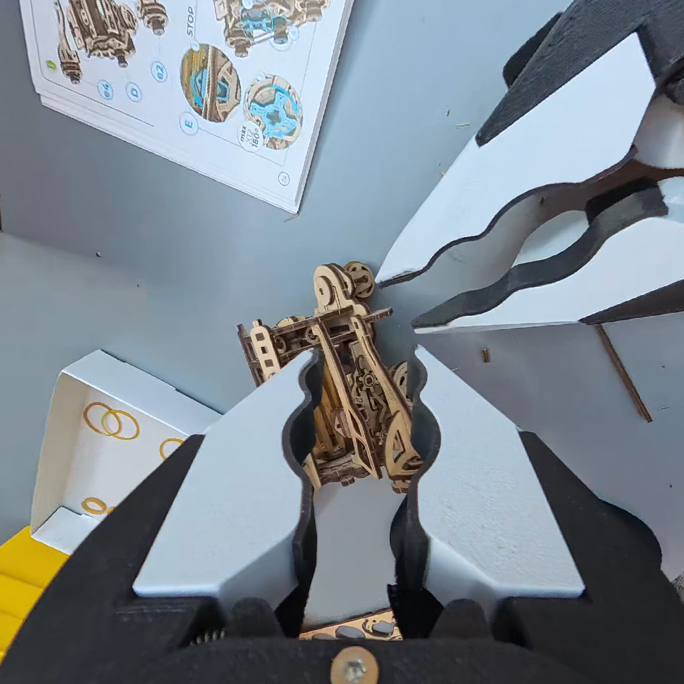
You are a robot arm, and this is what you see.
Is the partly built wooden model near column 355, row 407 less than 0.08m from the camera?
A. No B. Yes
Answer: A. No
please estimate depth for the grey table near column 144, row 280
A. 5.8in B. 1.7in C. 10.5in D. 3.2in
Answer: C. 10.5in
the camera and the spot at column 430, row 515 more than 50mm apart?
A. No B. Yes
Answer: B. Yes
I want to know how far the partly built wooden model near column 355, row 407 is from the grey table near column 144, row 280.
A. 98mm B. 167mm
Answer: B. 167mm
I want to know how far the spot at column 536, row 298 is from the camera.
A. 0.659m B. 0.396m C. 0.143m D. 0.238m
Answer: C. 0.143m
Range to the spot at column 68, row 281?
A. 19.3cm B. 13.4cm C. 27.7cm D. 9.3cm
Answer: C. 27.7cm
